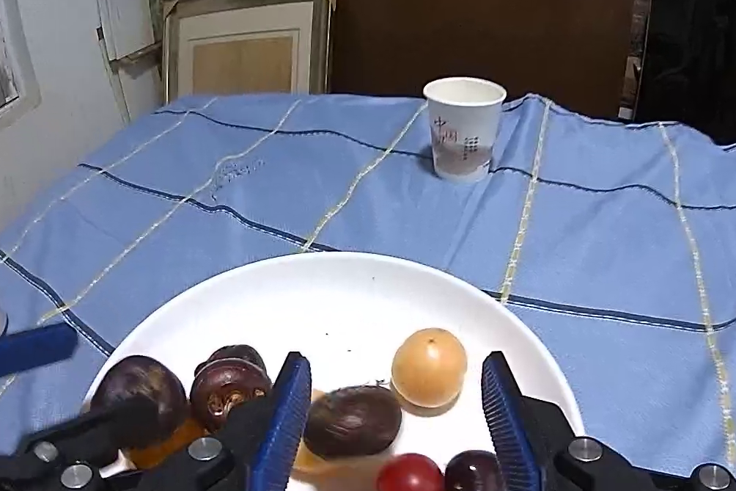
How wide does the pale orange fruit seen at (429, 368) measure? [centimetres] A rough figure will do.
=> My estimate is 4cm.
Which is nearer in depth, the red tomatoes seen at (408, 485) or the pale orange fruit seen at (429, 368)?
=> The red tomatoes, by the look of it.
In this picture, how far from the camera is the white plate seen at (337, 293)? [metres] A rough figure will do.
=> Roughly 0.28m.
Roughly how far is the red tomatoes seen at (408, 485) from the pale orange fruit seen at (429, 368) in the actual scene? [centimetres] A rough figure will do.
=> 6cm or so.
